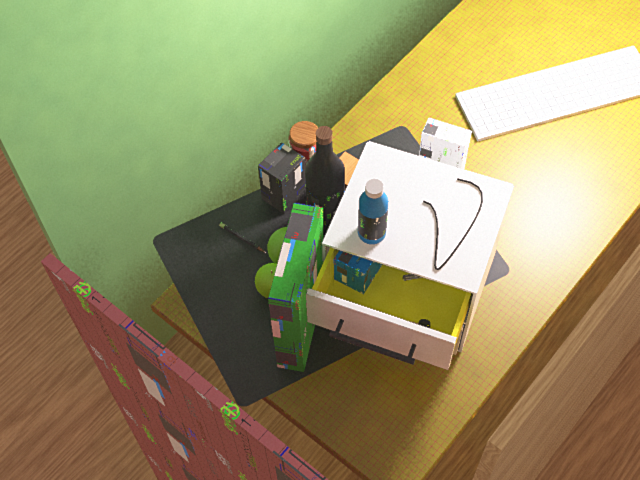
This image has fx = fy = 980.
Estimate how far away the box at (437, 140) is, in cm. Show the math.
Physical size ~ 9.4 cm
Edge pixels: (421, 136), (467, 150)
Size in pixels = sqrt((467 - 421)**2 + (150 - 136)**2) = 48 px
Depth = focal length * physical size / size in pixels = 980 * 9.4 / 48 = 191.9 cm
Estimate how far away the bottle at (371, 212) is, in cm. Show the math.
Physical size ~ 4.8 cm
Edge pixels: (358, 212), (387, 212)
Size in pixels = 387 - 358 = 29 px
Depth = focal length * physical size / size in pixels = 980 * 4.8 / 29 = 162.2 cm
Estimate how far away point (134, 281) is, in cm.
245.4
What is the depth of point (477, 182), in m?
1.75
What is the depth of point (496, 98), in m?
2.14
